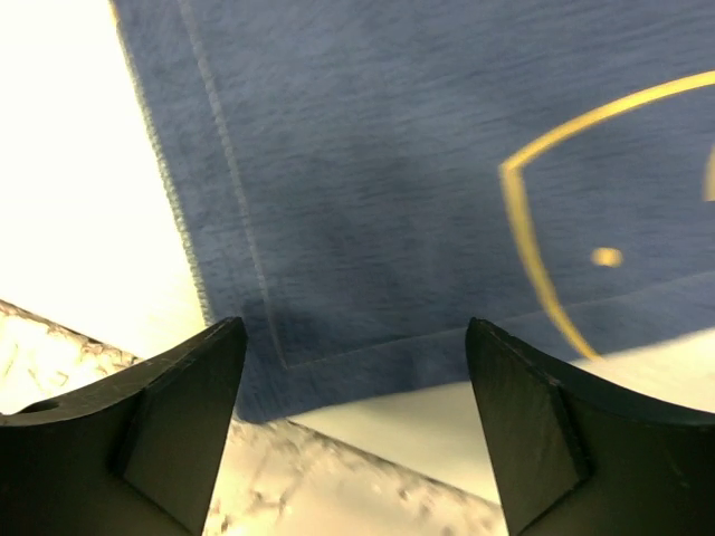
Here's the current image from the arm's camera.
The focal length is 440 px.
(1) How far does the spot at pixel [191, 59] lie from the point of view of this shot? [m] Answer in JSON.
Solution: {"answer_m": 0.134}
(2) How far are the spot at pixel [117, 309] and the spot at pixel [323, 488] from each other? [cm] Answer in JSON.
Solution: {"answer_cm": 11.2}
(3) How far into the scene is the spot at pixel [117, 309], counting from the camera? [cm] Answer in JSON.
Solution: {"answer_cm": 16.3}
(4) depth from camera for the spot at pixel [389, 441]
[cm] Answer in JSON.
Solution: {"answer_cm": 18.2}
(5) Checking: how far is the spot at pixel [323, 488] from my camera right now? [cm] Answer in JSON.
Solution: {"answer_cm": 18.9}
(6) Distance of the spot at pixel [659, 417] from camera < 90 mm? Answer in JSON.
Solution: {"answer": true}
